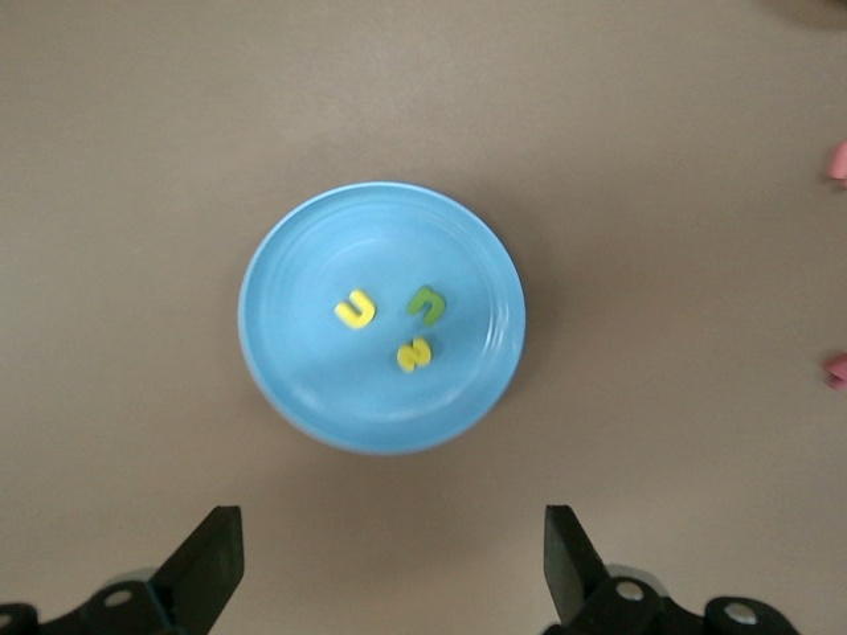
For the fingers to line up with the blue plate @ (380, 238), the hand should shift 23 mm to the left.
Seen from the camera, the blue plate lies at a depth of 358 mm.
